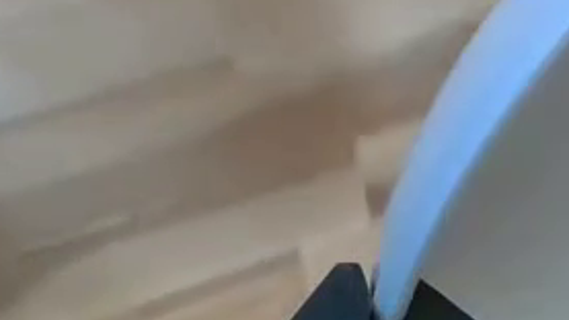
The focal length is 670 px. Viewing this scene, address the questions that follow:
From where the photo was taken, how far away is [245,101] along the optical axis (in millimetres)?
311

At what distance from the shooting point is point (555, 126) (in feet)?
0.316

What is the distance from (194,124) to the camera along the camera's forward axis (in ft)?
1.009

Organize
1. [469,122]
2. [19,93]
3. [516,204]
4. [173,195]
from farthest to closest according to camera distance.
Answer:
1. [173,195]
2. [19,93]
3. [516,204]
4. [469,122]

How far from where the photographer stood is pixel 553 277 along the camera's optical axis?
117 mm

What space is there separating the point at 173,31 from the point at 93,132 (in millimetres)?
56

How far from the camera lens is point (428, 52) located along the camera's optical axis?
330 millimetres

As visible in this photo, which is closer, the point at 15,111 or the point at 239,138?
the point at 15,111

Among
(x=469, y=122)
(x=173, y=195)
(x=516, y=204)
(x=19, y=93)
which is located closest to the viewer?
(x=469, y=122)

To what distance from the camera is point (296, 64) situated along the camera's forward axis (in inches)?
12.36

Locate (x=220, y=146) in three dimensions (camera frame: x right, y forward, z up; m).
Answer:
(-0.029, 0.313, 0.006)

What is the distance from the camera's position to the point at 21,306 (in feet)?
0.996

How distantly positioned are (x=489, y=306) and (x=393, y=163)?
0.735 ft

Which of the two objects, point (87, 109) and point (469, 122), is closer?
point (469, 122)

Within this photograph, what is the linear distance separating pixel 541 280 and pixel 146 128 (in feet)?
0.714

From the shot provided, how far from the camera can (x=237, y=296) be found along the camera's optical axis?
1.085 ft

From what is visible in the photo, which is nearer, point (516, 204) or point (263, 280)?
point (516, 204)

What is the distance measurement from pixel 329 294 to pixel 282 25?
23.1 centimetres

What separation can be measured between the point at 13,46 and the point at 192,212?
10.5 cm

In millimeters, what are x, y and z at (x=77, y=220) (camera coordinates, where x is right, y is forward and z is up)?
(-92, 302, -27)

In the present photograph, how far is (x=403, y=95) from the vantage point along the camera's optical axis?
0.332m

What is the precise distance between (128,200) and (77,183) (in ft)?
0.077

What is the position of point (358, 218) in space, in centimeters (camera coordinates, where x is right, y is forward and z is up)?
(3.8, 33.9, -3.0)
